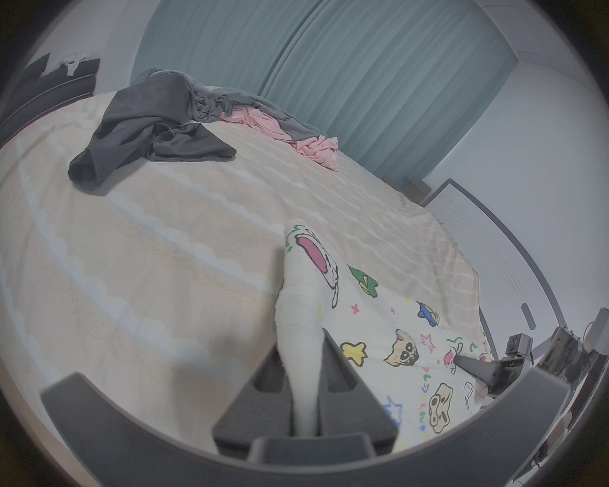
how much behind point 334,94 is point 437,158
Options: 50 cm | 190 cm | 97 cm | 26 cm
Answer: 26 cm
Does point 324,184 fall at a range of less than 30 cm from the camera?
Options: Yes | No
Answer: No
Check whether the distance from the camera to point 322,126 is below 50 cm.
Options: Yes | No
Answer: No
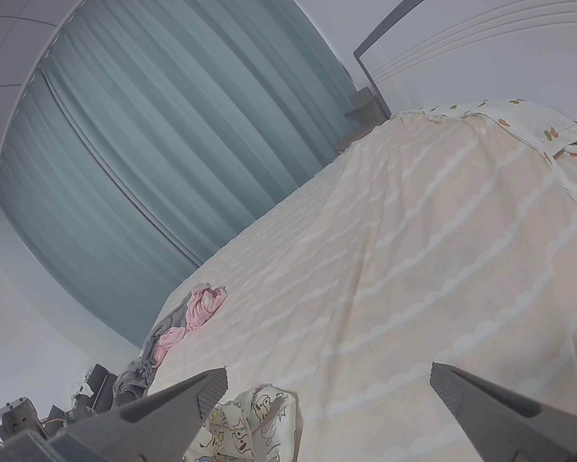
Does point 275,411 fall at a range of less than 10 cm from the camera?
Options: Yes | No
Answer: No
Check whether the distance from the camera to point 235,112 is below 78 cm.
Options: No | Yes
Answer: No
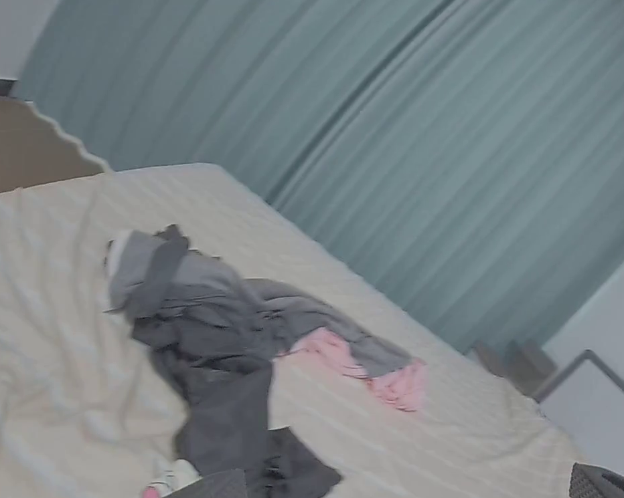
Does point 414,29 fall at a range of less than 240 cm from the camera?
Options: No | Yes
Answer: Yes
Check whether the distance from the camera to point 350,168 is below 80 cm.
Options: No | Yes
Answer: No
